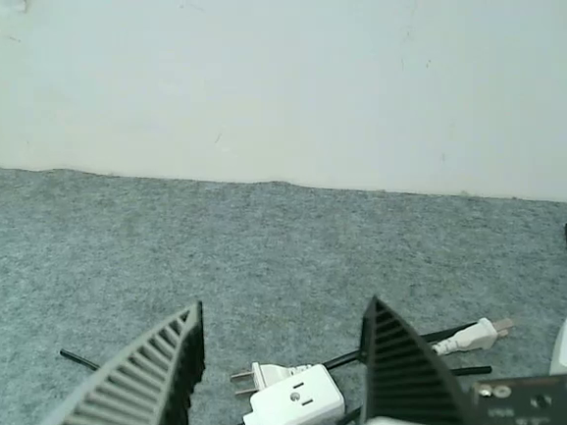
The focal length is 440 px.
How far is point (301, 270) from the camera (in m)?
0.368
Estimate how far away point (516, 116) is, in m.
0.391
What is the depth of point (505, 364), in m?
0.286
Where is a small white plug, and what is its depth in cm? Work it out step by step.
Position in the image: (481, 336)
Edge pixels: (448, 354), (510, 319)
Span in pixels = √((510 - 448)² + (354 - 319)²) = 71 px
Physical span ≈ 5.0 cm
Depth = focal length × physical span / span in pixels = 440 × 5.0 / 71 = 31.0 cm
